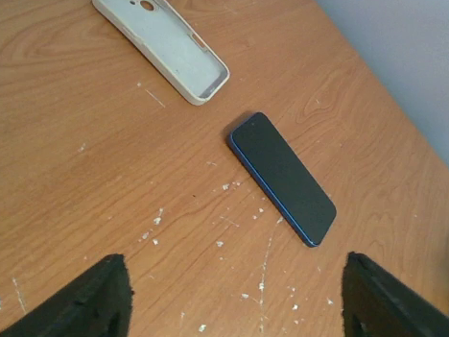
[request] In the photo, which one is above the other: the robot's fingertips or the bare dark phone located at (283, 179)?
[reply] The bare dark phone located at (283, 179).
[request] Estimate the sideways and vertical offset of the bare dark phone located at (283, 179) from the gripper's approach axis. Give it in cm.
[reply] Right: 5.1 cm / down: 13.0 cm.
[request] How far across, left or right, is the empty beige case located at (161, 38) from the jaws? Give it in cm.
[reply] Left: 7.6 cm.
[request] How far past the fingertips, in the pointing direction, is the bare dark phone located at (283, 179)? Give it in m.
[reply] 0.269 m.
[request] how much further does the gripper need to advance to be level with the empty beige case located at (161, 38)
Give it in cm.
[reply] 32.5 cm.
